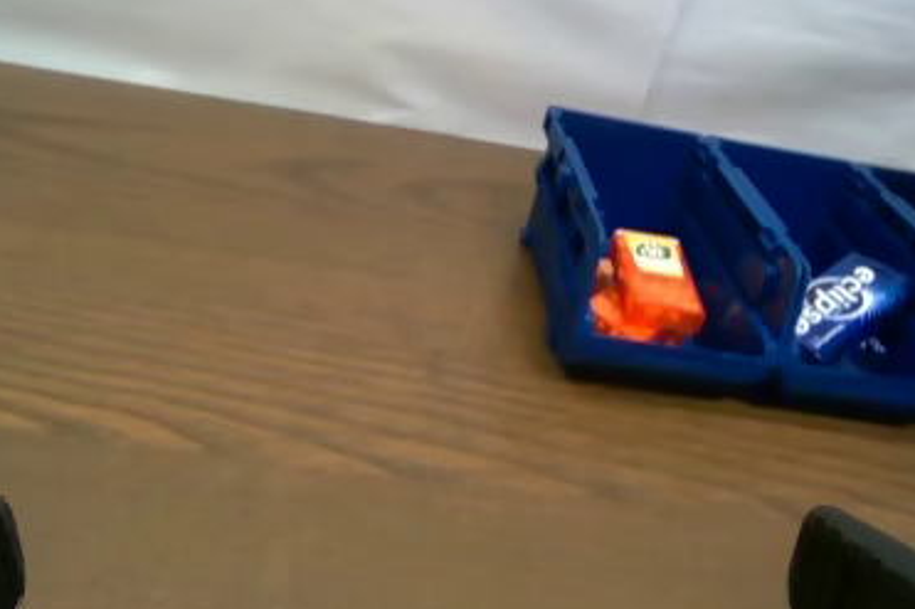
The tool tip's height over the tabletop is 165 millimetres.
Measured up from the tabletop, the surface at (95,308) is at 0 millimetres.
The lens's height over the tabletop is 245 millimetres.
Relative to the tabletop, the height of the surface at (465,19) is 93 millimetres.
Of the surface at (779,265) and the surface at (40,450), the surface at (40,450) is lower.
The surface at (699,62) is 93 millimetres above the tabletop.
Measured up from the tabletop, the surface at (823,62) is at 108 millimetres.
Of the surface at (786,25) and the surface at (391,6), the surface at (786,25) is higher.
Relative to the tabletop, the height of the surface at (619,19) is 113 millimetres.
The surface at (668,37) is 106 millimetres above the tabletop.
